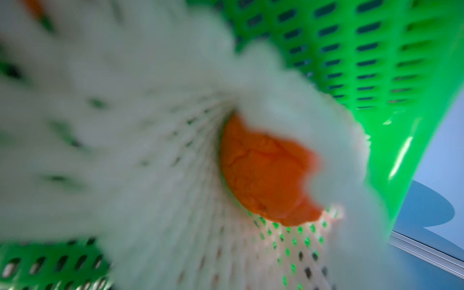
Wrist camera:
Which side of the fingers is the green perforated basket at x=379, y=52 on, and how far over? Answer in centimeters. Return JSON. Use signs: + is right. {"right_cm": 5.7}
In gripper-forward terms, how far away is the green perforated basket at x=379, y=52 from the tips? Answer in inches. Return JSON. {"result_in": 0.3}
